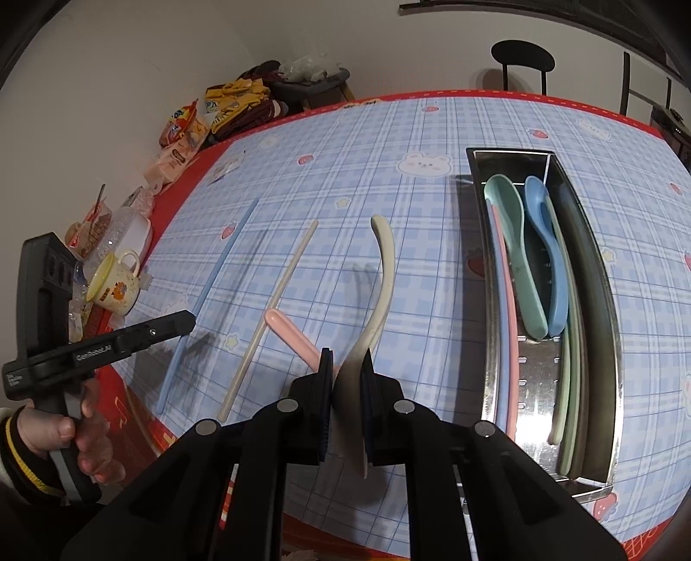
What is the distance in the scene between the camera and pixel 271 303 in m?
0.246

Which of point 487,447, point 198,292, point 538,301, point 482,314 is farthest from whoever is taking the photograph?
point 198,292

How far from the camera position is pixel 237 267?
0.980 feet

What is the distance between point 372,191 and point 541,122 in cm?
30.1

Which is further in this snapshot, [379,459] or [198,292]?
[198,292]

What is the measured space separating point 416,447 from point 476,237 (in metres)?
0.196

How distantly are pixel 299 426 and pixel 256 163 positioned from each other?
1.576ft

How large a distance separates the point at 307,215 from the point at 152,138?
81.6cm

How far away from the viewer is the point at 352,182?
0.303 meters

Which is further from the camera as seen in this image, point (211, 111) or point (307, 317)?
point (211, 111)

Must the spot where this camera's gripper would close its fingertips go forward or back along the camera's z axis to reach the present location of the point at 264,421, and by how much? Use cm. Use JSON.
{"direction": "back", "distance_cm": 5.8}

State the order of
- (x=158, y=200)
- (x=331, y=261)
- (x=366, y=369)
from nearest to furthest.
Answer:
(x=366, y=369), (x=331, y=261), (x=158, y=200)

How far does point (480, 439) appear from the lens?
2.39 inches

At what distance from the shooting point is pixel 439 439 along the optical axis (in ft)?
0.204

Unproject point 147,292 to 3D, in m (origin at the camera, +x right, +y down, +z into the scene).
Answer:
(-0.338, 0.010, 0.365)

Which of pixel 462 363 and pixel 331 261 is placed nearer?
pixel 462 363

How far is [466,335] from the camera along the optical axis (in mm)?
173

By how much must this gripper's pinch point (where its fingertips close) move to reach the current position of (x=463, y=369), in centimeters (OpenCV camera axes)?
(8.0, 1.9, 3.3)

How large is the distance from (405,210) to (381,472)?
0.229 metres

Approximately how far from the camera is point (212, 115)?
725mm

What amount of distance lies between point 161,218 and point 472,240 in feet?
2.094

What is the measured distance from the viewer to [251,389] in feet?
0.689

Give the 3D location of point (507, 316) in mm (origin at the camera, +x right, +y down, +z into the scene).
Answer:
(112, 20, 157)

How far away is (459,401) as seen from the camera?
0.152 m

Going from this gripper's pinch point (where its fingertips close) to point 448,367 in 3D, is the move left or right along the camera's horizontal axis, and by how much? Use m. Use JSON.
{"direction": "right", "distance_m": 0.071}

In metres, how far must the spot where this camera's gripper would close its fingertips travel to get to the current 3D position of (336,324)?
0.086

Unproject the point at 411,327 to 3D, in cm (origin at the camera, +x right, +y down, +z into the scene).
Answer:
(5.0, 3.0, 19.1)
